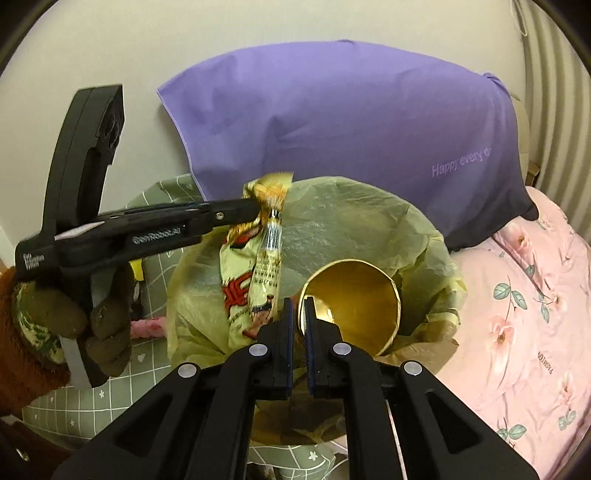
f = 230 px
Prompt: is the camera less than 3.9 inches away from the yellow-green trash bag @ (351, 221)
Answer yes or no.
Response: no

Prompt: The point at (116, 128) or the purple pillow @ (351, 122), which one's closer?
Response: the point at (116, 128)

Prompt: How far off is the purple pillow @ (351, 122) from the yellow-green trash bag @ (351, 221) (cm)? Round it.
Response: ~20 centimeters

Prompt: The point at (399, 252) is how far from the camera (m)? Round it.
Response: Somewhere near 0.17 meters.

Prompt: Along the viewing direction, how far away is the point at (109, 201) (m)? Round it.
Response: That's 0.35 meters.

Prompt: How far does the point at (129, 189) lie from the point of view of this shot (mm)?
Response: Roughly 357 millimeters.

